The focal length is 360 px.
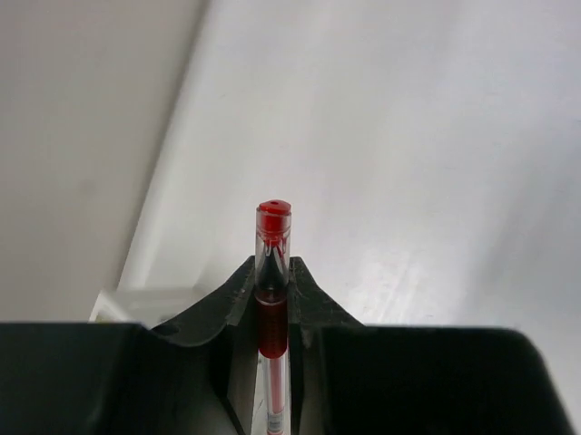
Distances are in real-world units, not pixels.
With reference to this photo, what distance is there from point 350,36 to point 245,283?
14.00 inches

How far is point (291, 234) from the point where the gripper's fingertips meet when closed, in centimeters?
24.5

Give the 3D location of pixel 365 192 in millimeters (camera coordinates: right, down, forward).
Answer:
(78, -30, 353)

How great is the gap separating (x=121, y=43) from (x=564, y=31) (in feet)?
1.51

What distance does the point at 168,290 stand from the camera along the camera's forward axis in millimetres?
429

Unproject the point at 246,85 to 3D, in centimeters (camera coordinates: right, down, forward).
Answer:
(-5.1, -17.5, 45.0)

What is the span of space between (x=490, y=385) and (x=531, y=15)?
1.211ft

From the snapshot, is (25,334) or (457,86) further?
(457,86)

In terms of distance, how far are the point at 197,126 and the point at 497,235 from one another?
38.6cm

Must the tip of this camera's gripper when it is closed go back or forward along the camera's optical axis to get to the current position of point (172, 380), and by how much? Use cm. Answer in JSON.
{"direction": "back", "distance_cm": 10.2}

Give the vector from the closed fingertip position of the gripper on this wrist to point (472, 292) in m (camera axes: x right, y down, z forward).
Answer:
(0.161, 0.041, 0.145)

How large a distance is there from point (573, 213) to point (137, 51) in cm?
50.3

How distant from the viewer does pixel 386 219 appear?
339 mm

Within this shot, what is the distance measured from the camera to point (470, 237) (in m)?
0.30

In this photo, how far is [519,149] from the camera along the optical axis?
286 millimetres

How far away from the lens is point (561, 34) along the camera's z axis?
0.913 ft

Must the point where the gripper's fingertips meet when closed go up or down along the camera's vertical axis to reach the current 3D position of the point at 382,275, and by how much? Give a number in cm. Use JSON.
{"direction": "down", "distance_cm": 3.3}

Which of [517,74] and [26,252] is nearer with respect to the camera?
[517,74]

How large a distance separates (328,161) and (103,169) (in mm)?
305

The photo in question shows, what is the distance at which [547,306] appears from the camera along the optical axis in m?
0.27

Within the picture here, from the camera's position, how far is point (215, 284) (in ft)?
1.47

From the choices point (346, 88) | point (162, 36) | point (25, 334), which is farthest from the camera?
point (162, 36)

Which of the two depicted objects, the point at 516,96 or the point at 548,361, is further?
the point at 516,96

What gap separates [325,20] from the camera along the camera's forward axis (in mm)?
396

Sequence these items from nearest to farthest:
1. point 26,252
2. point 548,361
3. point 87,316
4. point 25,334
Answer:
point 25,334 → point 548,361 → point 26,252 → point 87,316

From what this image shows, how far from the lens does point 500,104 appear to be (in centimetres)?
29.6

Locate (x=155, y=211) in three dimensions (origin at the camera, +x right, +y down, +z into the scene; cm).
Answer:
(-19.2, -1.7, 51.9)
